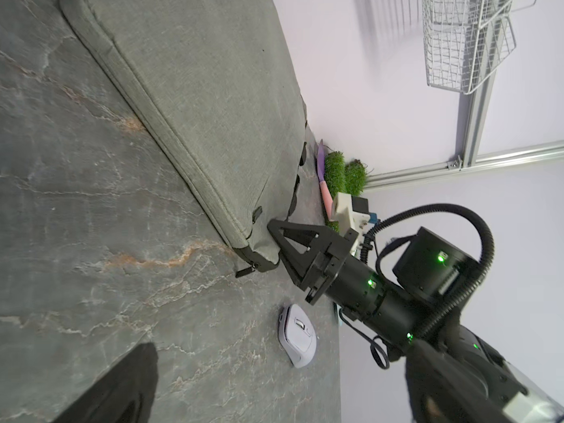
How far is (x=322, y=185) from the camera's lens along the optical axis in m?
0.726

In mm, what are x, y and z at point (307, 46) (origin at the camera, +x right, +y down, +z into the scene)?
(52, -318, 551)

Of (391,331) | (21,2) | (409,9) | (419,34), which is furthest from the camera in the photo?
(419,34)

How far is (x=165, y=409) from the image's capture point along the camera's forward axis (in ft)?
0.699

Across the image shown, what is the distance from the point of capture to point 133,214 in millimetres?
206

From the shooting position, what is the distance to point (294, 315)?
415mm

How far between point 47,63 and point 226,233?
191 millimetres

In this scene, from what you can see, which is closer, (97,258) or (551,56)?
(97,258)

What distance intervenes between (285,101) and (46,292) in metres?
0.394

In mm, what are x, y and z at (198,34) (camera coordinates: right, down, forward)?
(-79, -157, 251)

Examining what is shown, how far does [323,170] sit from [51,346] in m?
0.676

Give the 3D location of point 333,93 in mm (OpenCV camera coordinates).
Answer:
(124, -265, 651)

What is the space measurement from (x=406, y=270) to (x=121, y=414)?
26.8 cm

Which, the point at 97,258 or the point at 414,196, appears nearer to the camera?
the point at 97,258

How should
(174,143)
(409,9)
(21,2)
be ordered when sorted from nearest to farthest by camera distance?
(21,2) < (174,143) < (409,9)

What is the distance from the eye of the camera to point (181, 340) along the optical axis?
9.28 inches

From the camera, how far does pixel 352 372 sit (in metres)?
0.745

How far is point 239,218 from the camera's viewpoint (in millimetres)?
288

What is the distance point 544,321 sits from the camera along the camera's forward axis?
0.647 m

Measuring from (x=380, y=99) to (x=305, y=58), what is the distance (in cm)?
21.3

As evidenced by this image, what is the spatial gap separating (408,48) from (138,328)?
64.5 centimetres

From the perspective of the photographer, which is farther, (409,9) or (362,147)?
(362,147)

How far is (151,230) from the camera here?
219mm
